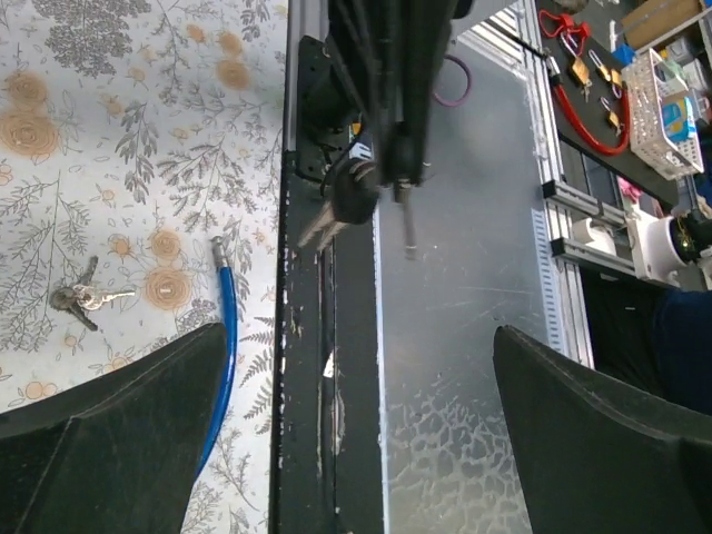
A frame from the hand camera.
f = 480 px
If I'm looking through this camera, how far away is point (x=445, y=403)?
roughly 59.2 centimeters

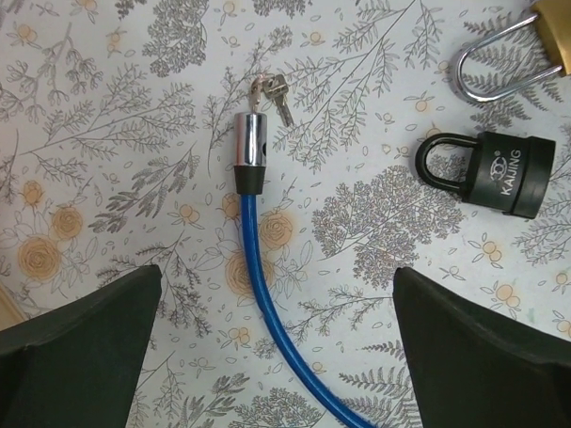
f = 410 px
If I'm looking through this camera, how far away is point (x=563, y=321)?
roughly 30.6 centimeters

